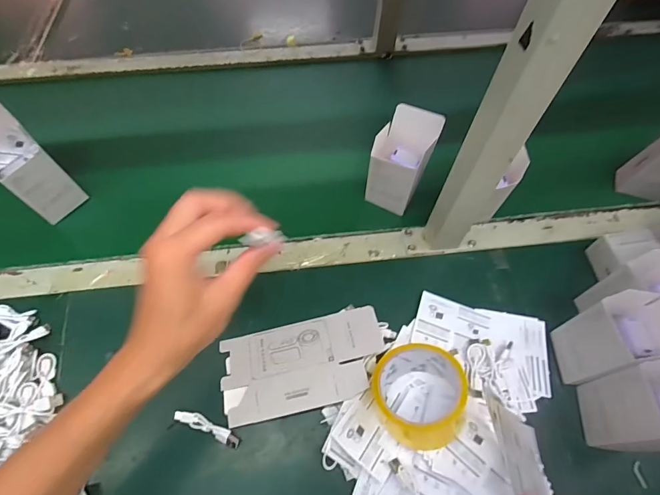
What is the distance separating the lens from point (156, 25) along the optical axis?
38.66 inches

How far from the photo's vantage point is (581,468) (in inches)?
16.10

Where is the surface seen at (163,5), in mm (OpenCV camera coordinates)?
(-424, -613, 960)

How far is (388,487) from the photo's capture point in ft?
1.256

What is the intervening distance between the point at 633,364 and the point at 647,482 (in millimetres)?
140

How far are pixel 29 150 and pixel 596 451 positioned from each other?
2.506ft

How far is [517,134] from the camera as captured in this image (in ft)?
1.149

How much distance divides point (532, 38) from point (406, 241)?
0.292 m

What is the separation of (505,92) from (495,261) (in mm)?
261

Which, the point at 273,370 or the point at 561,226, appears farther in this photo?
the point at 561,226

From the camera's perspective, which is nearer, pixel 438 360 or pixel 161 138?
pixel 438 360

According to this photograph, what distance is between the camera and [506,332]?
1.540 feet

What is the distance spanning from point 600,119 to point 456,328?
0.408m

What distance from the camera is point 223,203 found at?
0.312 meters

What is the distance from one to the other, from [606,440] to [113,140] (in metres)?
0.718

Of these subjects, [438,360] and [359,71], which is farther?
[359,71]

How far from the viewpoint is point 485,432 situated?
39.5 centimetres

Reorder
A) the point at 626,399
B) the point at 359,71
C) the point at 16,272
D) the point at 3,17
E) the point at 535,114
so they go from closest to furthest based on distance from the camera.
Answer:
the point at 535,114, the point at 626,399, the point at 16,272, the point at 359,71, the point at 3,17

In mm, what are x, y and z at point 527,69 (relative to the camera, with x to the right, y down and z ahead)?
(148, -134, 292)

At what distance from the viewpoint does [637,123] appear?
55.1 cm

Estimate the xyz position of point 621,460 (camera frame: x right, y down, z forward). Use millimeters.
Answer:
(302, 221, 404)

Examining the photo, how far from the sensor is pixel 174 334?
0.274 meters

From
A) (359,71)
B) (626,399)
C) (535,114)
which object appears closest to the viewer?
(535,114)
